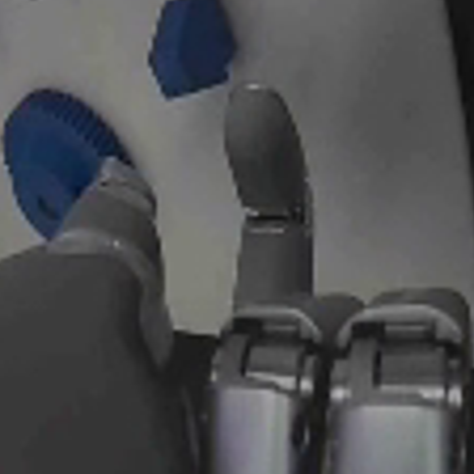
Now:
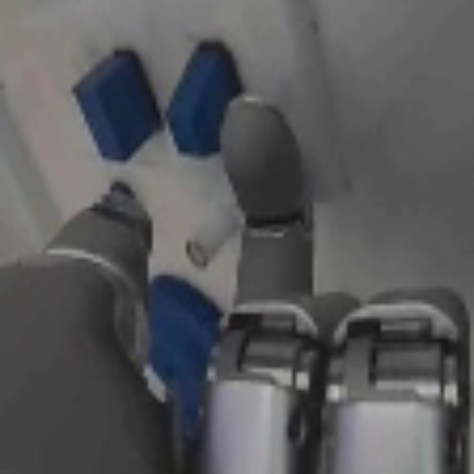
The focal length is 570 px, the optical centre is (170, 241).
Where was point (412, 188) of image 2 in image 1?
out of view
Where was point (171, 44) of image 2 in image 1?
out of view
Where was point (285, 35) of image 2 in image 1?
out of view
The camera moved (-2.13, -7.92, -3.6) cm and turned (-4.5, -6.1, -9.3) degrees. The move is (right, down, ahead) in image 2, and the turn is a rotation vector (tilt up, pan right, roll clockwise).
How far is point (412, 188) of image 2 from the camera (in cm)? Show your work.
In image 1: out of view, so can't triangulate
Estimated depth ≈ 13.3 cm
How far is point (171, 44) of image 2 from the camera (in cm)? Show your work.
In image 1: out of view, so can't triangulate
Estimated depth ≈ 15.2 cm
